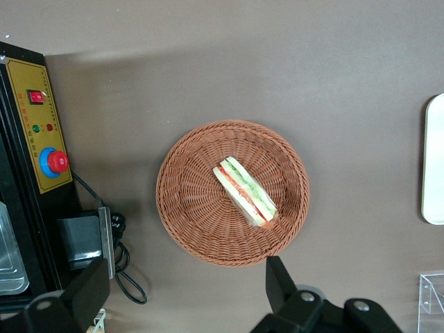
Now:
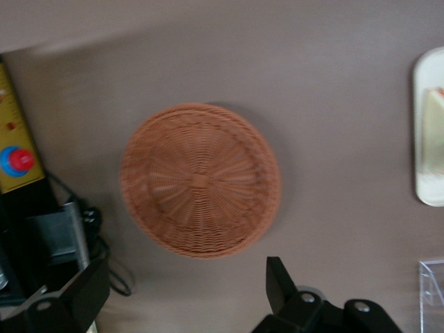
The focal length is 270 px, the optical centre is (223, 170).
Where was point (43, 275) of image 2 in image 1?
[67, 280]
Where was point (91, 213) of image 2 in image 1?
[117, 218]
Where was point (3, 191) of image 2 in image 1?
[40, 192]
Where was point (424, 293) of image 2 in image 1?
[423, 303]
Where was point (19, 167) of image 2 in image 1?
[56, 169]
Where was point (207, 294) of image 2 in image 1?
[224, 302]
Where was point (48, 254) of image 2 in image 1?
[71, 258]
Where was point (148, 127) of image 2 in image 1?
[191, 139]
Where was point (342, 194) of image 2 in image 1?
[358, 211]
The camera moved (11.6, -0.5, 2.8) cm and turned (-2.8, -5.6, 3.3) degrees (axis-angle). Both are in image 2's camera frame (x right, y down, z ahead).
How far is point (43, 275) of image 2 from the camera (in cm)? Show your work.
Same point in image 1: (67, 280)
Lens distortion: small
With the camera's turn undone = (67, 280) rotated by (2.8, 5.6, -3.3) degrees = (109, 268)
Shift in x = 109 - 43 = 66 px
Pixels from centre = 109 - 223 = -114 px
Depth = (focal length * move right - pixels from centre * move ahead) / shift = (270 * 11.6 - (-114) * 2.8) / 66 = (3132 - (-319.2)) / 66 = 3451.2 / 66 = 52.3 cm
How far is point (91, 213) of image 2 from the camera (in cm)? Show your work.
Same point in image 1: (117, 218)
Lens distortion: small
With the camera's turn undone = (117, 218) rotated by (2.8, 5.6, -3.3) degrees = (150, 208)
Shift in x = 150 - 91 = 59 px
Pixels from centre = 150 - 223 = -73 px
Depth = (focal length * move right - pixels from centre * move ahead) / shift = (270 * 11.6 - (-73) * 2.8) / 59 = (3132 - (-204.4)) / 59 = 3336.4 / 59 = 56.5 cm
